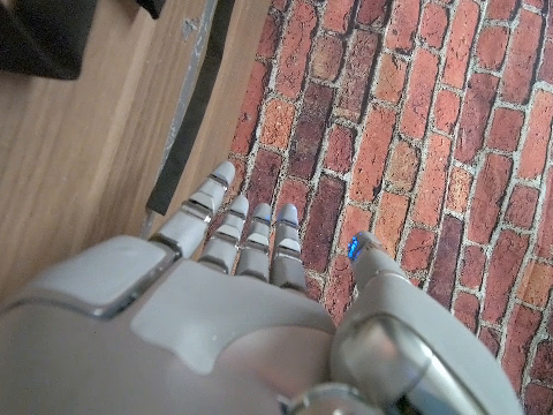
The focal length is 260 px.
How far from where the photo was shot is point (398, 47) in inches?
21.40

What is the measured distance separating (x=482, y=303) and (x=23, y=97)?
732 millimetres

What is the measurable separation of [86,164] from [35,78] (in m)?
0.05

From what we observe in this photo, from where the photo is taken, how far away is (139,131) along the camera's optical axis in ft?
0.62

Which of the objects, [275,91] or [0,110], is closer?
[0,110]

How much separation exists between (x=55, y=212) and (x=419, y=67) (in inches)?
25.40

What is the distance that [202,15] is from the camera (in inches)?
9.67

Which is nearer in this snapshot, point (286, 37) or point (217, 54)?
point (217, 54)

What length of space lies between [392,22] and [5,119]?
0.65 metres

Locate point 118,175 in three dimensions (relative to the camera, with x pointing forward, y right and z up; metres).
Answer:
(0.176, -0.108, 0.020)

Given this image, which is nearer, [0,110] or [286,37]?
[0,110]

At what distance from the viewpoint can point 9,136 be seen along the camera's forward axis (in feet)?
0.34

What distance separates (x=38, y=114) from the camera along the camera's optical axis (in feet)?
0.37

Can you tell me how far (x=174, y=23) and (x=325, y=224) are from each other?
405 mm

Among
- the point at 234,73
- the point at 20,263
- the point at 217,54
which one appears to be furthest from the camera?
the point at 234,73

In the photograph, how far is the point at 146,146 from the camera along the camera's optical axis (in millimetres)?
204

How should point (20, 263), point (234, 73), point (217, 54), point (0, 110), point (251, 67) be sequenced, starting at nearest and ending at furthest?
1. point (0, 110)
2. point (20, 263)
3. point (217, 54)
4. point (234, 73)
5. point (251, 67)

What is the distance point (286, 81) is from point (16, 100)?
0.49 m

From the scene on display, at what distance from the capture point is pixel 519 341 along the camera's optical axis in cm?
54.2

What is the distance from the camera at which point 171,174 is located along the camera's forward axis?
0.789ft

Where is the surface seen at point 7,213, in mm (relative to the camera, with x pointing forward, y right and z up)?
(108, -114, -3)

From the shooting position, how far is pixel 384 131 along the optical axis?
21.06 inches

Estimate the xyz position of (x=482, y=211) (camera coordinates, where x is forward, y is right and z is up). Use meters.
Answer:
(0.549, 0.441, -0.009)
